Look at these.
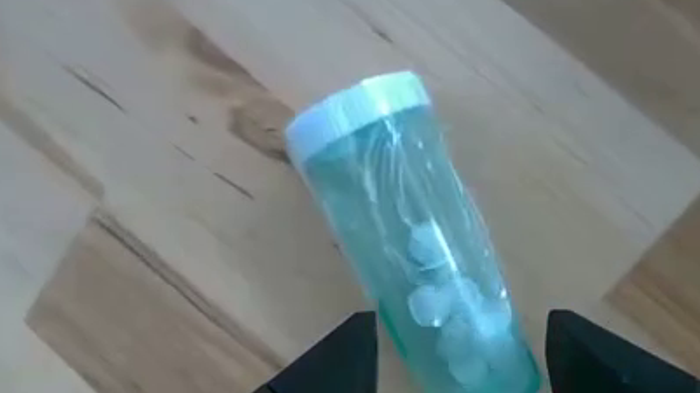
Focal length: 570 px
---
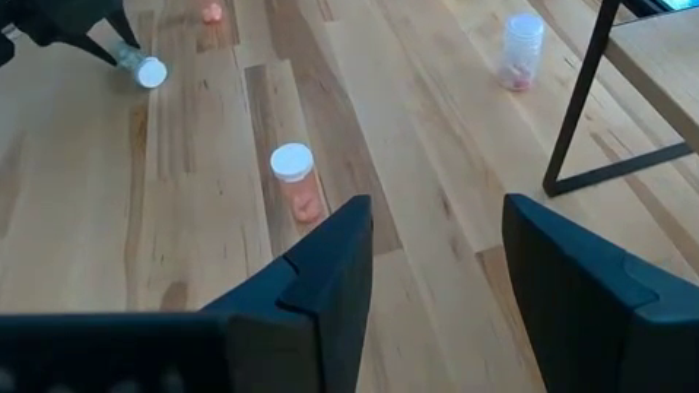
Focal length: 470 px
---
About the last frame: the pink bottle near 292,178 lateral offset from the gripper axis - left 7.9 cm
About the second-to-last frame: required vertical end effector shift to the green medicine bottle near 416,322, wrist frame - up 0.3 cm
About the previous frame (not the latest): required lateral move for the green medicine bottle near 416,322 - left
